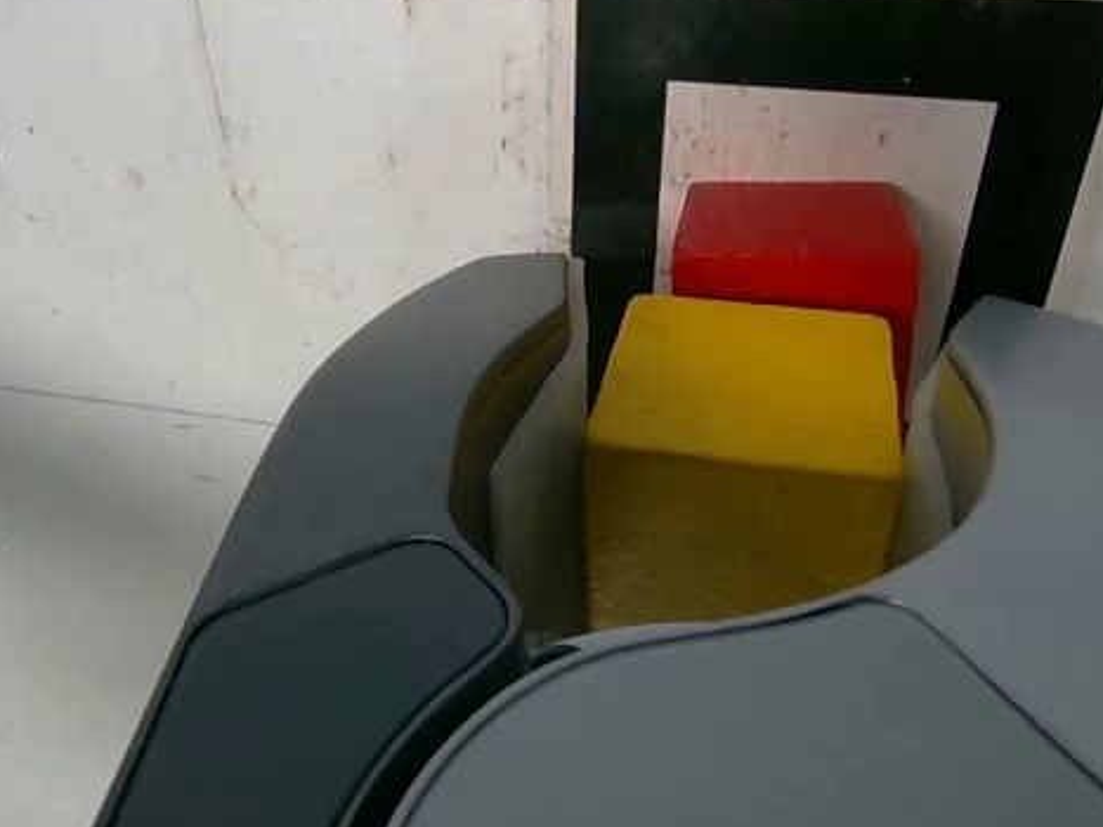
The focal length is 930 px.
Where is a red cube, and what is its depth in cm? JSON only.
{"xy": [775, 244], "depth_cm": 15.1}
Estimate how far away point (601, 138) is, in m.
0.184
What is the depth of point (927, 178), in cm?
17.5
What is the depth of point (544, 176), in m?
0.191
